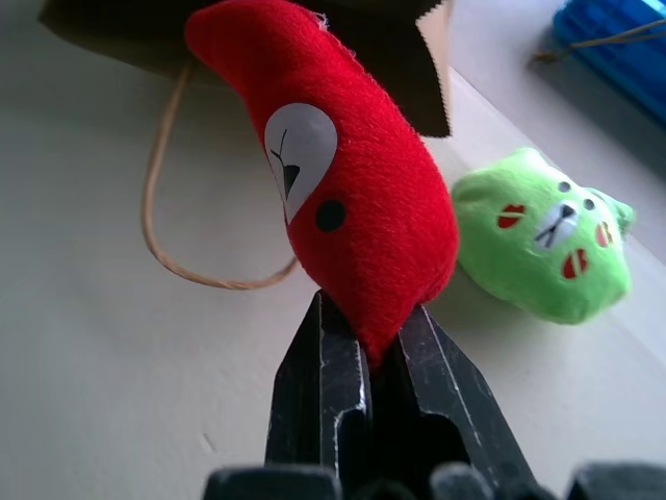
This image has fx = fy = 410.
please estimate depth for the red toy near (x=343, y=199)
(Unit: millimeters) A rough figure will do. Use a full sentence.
The image puts the red toy near (x=343, y=199) at a depth of 77 millimeters.
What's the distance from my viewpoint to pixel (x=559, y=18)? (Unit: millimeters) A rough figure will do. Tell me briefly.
The camera is separated from pixel (x=559, y=18) by 322 millimeters.
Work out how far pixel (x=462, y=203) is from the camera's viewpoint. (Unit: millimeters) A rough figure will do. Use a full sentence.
The distance between the camera and pixel (x=462, y=203) comes out to 222 millimeters.
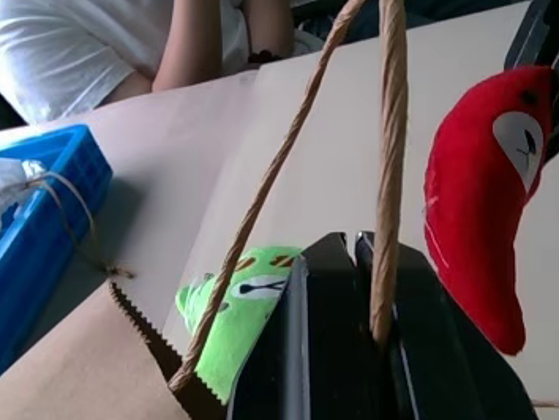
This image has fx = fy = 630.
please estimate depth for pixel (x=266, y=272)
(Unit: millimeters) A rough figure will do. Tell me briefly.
The image puts pixel (x=266, y=272) at a depth of 322 millimeters.
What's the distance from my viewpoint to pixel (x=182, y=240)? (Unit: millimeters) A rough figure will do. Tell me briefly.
The camera is separated from pixel (x=182, y=240) by 459 millimeters.
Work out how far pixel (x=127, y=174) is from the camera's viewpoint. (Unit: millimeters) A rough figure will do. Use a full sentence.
The distance between the camera and pixel (x=127, y=174) comes out to 579 millimeters.
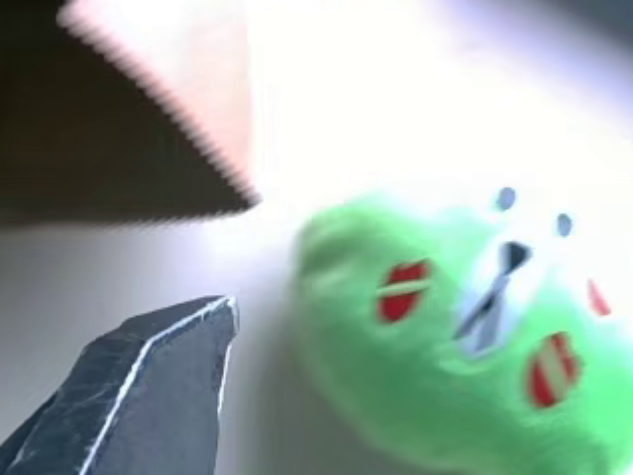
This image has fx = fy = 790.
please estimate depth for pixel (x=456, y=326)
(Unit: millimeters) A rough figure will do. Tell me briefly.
The image puts pixel (x=456, y=326) at a depth of 160 millimeters.
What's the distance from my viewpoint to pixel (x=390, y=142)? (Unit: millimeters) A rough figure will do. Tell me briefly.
The camera is separated from pixel (x=390, y=142) by 233 millimeters.
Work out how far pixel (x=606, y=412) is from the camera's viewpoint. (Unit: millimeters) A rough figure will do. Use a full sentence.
The distance between the camera and pixel (x=606, y=412) comes out to 159 millimeters.
